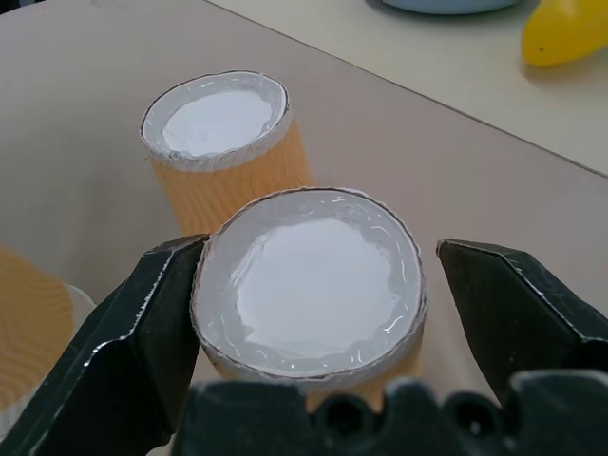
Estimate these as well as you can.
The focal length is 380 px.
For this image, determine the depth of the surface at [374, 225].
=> about 8.8 cm
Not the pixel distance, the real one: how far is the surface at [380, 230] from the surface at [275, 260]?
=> about 2.5 cm
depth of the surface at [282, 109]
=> about 13.9 cm
